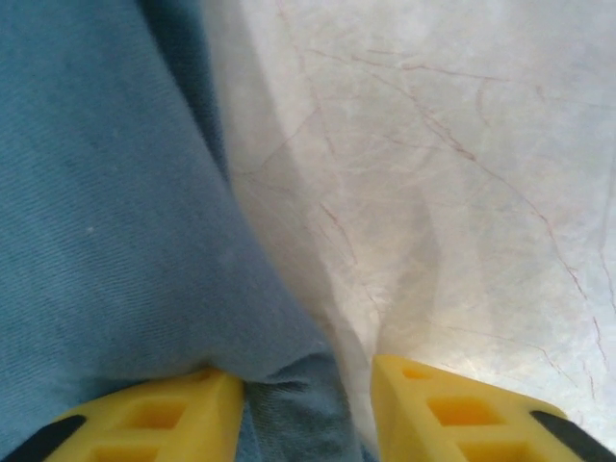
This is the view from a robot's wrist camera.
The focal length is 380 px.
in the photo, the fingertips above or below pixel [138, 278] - below
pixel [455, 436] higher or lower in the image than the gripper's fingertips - lower
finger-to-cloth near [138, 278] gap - 4.8 centimeters
